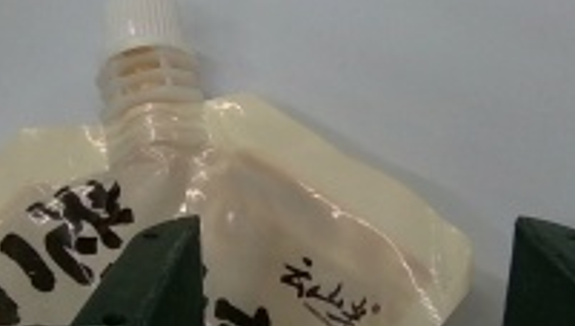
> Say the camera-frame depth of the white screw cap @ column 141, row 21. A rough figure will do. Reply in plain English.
It's roughly 15 cm from the lens.
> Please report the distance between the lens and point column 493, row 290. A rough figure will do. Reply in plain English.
Maybe 12 cm.
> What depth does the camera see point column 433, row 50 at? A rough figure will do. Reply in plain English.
Approximately 15 cm.
